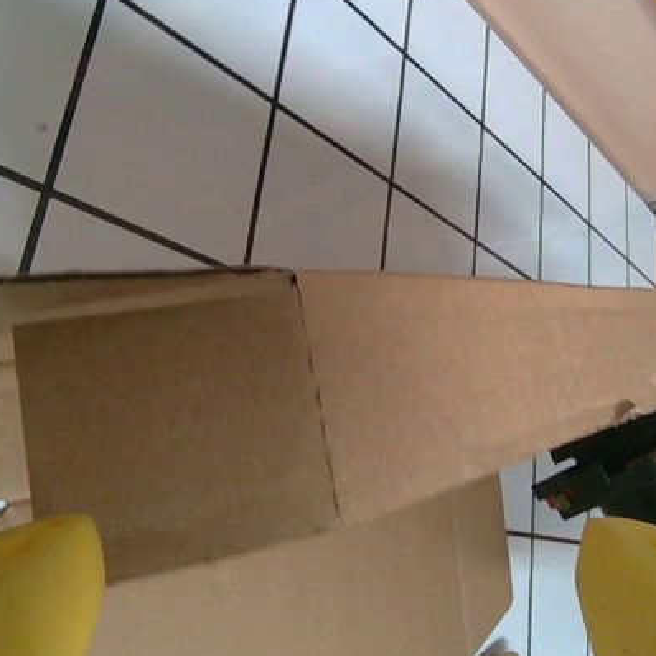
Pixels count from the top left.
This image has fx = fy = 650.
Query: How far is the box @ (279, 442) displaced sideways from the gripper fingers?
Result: The arm's lateral step to align the jaws with the box is 0.4 inches left.
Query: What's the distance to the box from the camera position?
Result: The box sits 4.6 inches from the camera.
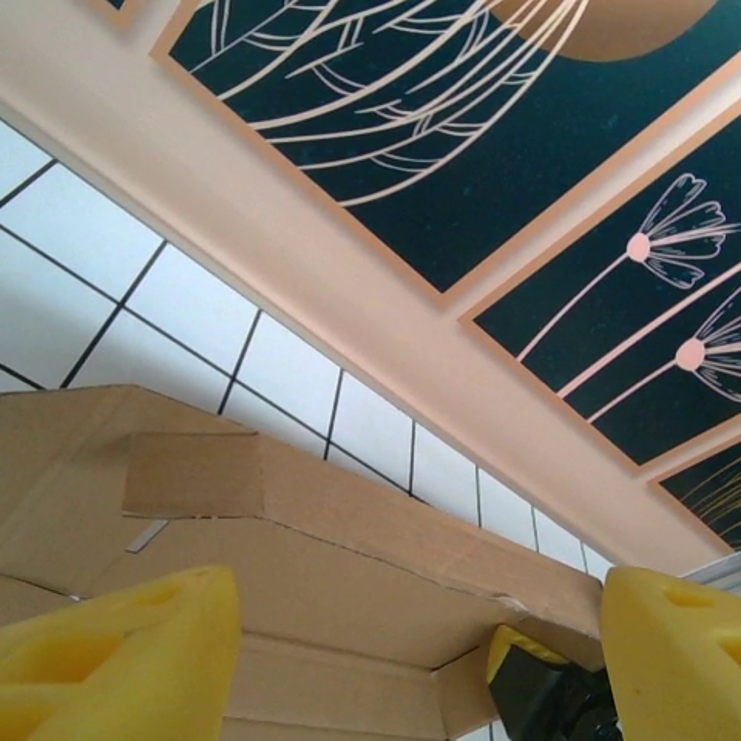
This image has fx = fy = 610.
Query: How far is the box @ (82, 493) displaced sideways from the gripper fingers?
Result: The arm's lateral step to align the jaws with the box is 5.6 inches left.
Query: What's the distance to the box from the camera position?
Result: The box sits 10.3 inches from the camera.
